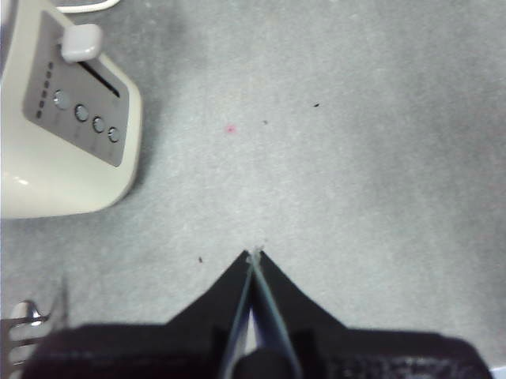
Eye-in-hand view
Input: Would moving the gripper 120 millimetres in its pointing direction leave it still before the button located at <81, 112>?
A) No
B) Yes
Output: B
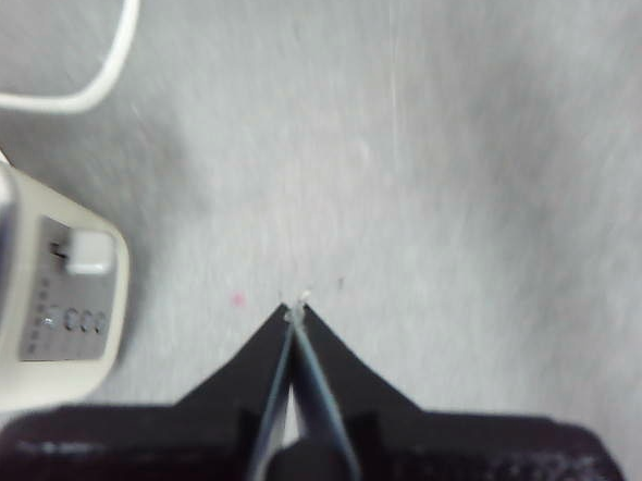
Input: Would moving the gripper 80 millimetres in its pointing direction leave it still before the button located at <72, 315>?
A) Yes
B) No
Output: A
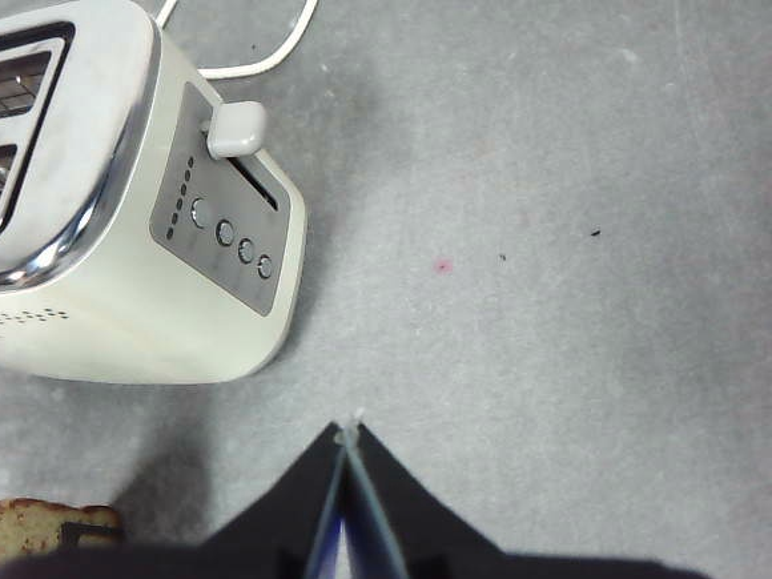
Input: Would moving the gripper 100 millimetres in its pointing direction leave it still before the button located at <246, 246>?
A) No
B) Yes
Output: B
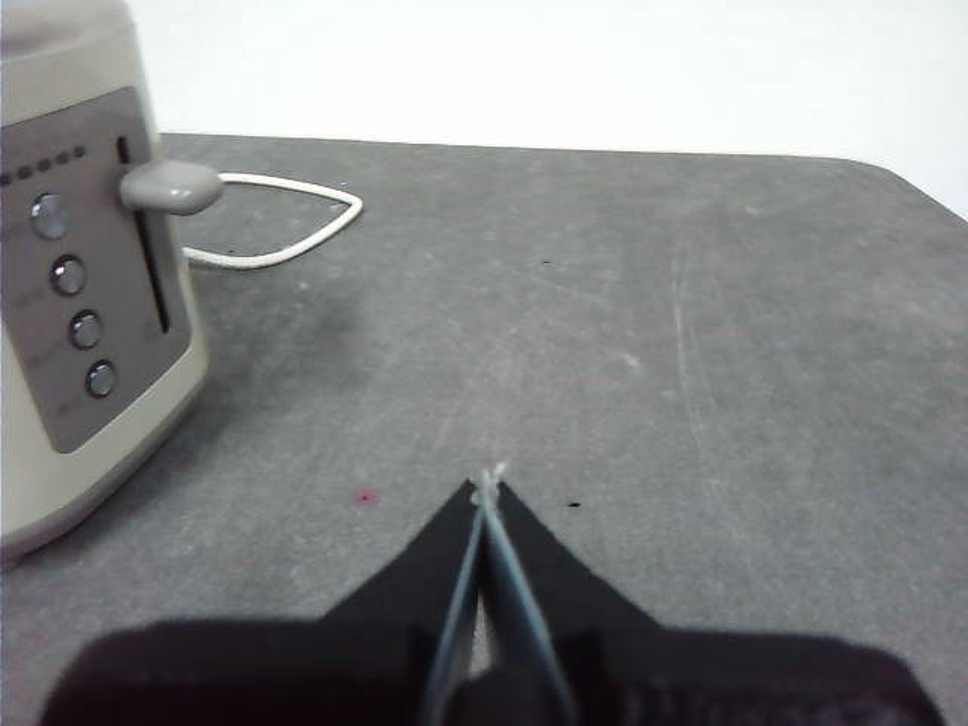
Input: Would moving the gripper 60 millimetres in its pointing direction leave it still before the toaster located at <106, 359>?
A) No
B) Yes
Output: B
